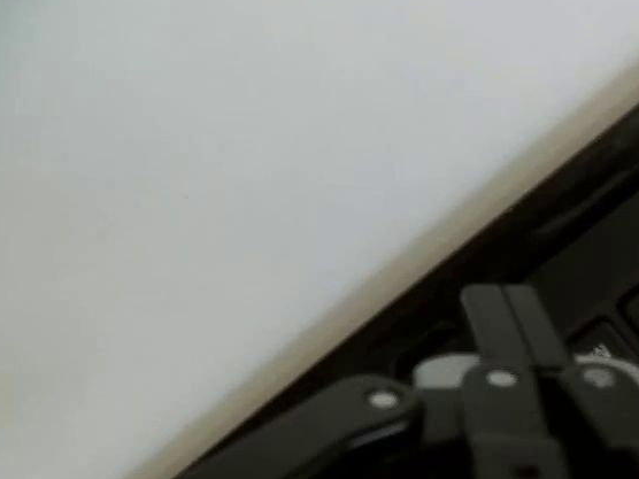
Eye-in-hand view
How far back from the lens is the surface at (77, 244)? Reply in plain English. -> Around 224 millimetres.
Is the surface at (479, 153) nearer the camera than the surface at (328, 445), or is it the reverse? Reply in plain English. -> The surface at (328, 445) is in front.
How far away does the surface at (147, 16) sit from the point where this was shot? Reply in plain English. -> 213 millimetres.
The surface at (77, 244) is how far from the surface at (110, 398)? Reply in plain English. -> Somewhere around 44 millimetres.
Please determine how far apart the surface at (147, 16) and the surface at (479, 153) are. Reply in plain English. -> I get 91 millimetres.
